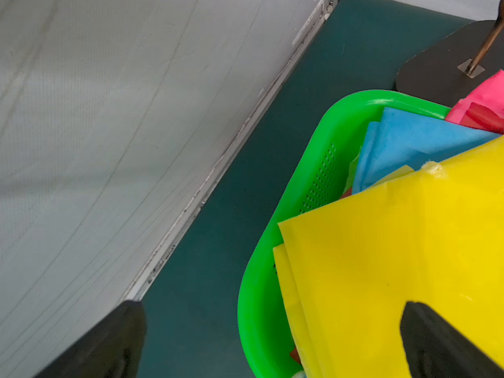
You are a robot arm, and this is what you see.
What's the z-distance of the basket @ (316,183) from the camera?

Approx. 26.0 centimetres.

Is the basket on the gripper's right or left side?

Right.

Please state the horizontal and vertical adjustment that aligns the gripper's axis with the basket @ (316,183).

Right 4.0 centimetres, then down 4.3 centimetres.

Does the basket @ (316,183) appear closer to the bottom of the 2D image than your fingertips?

No.

